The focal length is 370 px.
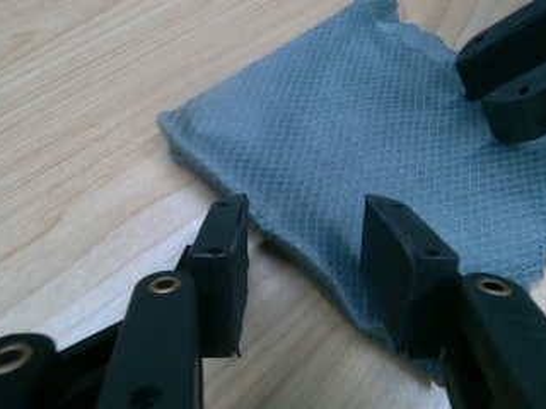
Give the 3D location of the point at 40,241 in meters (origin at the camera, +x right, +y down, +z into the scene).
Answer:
(-0.072, 0.011, 0.113)

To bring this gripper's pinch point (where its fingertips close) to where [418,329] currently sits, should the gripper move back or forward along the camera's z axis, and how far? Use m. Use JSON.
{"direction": "back", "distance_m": 0.041}

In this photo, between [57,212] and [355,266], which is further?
[57,212]

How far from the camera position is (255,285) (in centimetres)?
10.9

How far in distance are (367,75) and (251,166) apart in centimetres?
7.6

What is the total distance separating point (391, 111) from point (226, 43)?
7.9 centimetres

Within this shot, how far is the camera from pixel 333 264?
9.8cm

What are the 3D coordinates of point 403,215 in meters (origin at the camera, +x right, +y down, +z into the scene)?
(0.029, 0.003, 0.084)

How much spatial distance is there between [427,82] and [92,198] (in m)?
0.136

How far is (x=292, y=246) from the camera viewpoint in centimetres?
11.0

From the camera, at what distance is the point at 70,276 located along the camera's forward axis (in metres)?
0.108

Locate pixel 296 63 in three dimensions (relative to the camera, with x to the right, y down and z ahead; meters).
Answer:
(0.009, -0.057, 0.149)

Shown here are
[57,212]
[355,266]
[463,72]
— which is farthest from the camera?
[463,72]

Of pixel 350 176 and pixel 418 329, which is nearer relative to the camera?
pixel 418 329

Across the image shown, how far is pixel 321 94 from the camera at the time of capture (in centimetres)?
14.4

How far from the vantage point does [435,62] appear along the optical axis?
0.158 m

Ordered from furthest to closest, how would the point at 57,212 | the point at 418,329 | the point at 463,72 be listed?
1. the point at 463,72
2. the point at 57,212
3. the point at 418,329

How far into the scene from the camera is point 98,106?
0.143 m

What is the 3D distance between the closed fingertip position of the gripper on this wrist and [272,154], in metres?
0.025

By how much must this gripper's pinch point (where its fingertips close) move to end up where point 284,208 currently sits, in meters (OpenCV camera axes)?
(-0.006, -0.006, -0.011)

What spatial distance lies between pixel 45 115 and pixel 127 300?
0.274 ft

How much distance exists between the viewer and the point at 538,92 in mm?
112

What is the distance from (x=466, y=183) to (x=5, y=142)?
0.165 meters

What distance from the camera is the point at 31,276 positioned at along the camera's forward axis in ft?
0.352

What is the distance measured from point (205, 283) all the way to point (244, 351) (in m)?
0.038

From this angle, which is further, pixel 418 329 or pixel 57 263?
pixel 57 263

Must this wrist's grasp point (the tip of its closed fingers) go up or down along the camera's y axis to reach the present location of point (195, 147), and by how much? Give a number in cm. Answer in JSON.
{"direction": "up", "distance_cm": 2.6}
